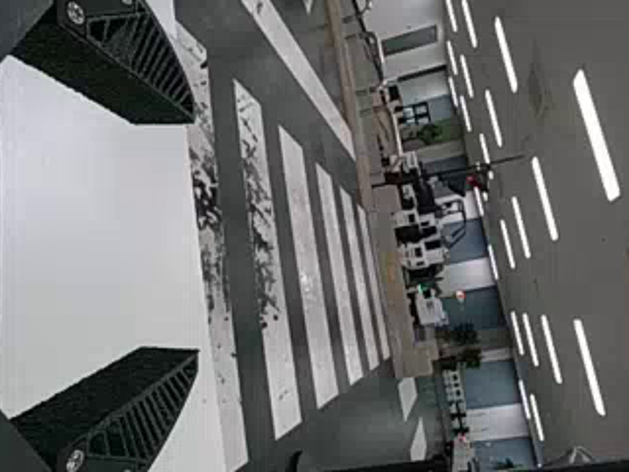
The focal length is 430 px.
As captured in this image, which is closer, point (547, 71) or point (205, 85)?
point (205, 85)

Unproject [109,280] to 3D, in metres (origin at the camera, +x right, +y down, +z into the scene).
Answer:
(-0.232, 0.050, 0.507)

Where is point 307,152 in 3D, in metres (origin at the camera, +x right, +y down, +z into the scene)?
(-0.059, -0.822, 4.217)

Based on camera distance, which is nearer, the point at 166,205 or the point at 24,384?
the point at 24,384

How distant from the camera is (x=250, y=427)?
2.180 metres

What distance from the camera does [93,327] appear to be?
1.547ft

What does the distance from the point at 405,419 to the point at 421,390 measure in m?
2.666

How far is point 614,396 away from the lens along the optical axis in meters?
4.659

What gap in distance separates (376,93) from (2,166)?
7.409 m

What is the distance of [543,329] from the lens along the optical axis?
7.954m

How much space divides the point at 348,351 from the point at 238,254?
83.58 inches

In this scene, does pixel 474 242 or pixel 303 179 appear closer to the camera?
pixel 303 179

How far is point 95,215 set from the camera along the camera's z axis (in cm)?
50.9

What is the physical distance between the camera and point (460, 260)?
1362.6 cm

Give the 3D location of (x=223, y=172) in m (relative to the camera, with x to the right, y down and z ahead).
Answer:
(-0.509, -0.362, 2.465)

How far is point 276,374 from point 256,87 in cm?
206.0

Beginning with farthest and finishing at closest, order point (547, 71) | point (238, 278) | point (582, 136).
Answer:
point (547, 71) → point (582, 136) → point (238, 278)

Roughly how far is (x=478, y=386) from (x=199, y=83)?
526.61 inches

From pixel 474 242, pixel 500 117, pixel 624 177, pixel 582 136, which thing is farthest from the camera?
pixel 474 242

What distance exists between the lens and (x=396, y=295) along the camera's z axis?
6931 millimetres

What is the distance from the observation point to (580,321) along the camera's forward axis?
17.882 ft

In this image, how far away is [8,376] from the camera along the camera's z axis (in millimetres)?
382

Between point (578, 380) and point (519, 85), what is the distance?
4.571m
